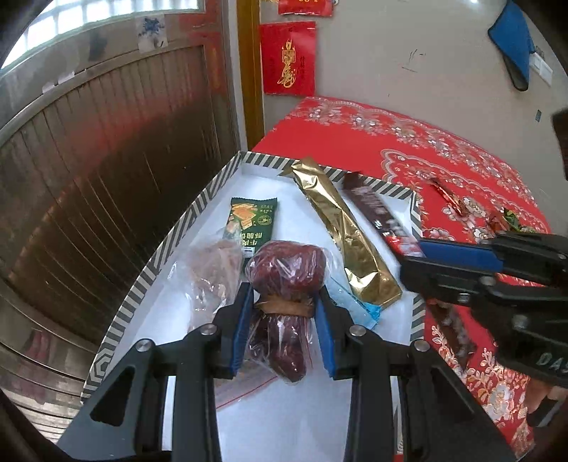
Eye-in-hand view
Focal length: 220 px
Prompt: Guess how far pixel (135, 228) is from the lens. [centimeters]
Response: 37.3 cm

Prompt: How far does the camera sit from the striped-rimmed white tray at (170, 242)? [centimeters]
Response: 17.9 cm

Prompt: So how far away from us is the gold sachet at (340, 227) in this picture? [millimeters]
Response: 188 mm

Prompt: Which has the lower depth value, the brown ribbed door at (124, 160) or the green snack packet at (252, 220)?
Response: the green snack packet

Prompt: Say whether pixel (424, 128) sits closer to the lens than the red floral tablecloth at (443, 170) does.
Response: no

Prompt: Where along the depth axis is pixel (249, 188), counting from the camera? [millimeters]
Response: 265 mm

